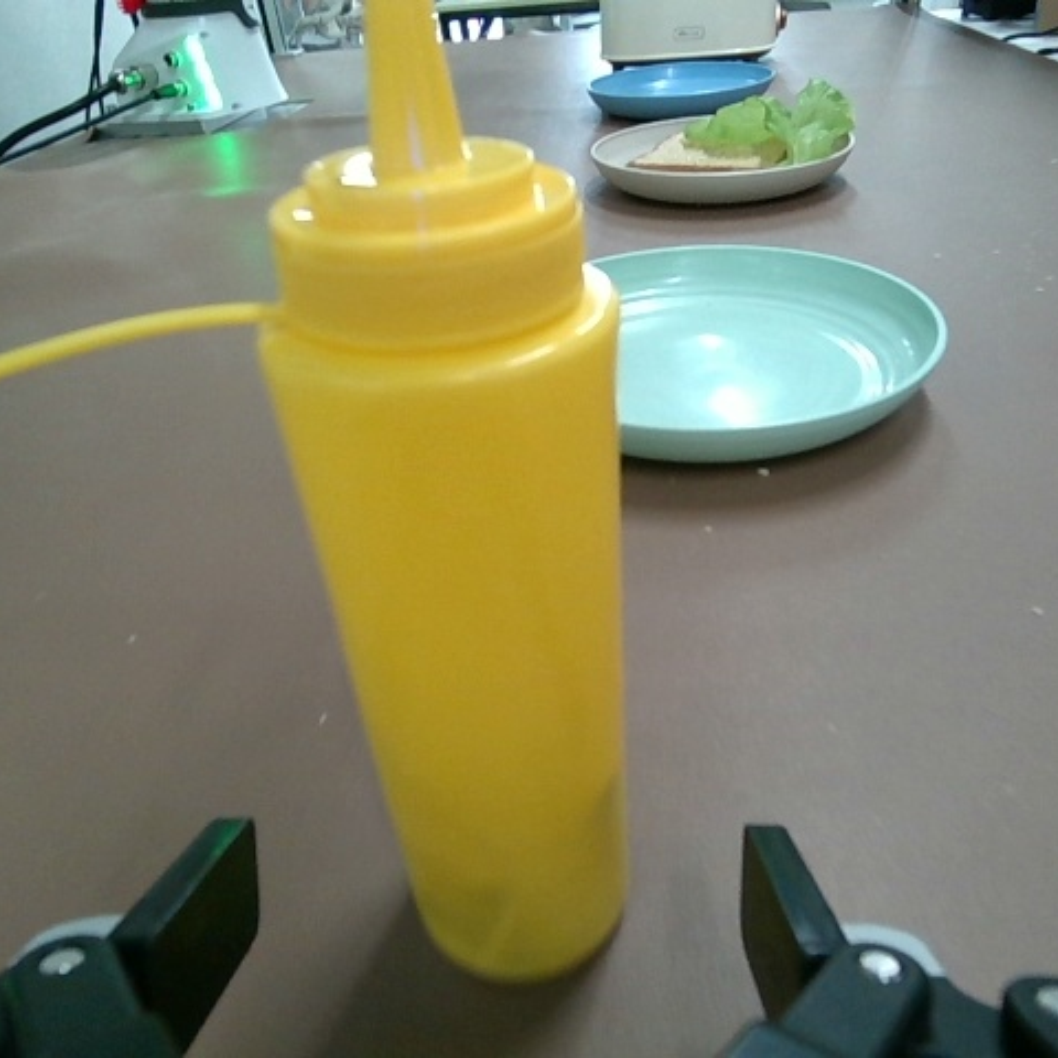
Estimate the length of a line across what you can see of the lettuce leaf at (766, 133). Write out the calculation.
True span: about 10.8 cm
Endpoints: (709, 149), (851, 110)
Span in the image = sqrt((851 - 709)^2 + (149 - 110)^2) = 147 px
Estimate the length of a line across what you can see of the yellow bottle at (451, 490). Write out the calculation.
True span: about 4.3 cm
Endpoints: (301, 493), (618, 487)
Span in the image = sqrt((618 - 301)^2 + (493 - 487)^2) = 317 px
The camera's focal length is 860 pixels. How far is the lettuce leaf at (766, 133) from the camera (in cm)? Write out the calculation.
Distance = focal length * true span / span in the image = 860 * 10.8 / 147 = 63.2 cm
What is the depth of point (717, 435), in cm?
29.7
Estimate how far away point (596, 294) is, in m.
0.11
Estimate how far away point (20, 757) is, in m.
0.23
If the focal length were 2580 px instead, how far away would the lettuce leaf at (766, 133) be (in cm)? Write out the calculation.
Distance = focal length * true span / span in the image = 2580 * 10.8 / 147 = 189.6 cm
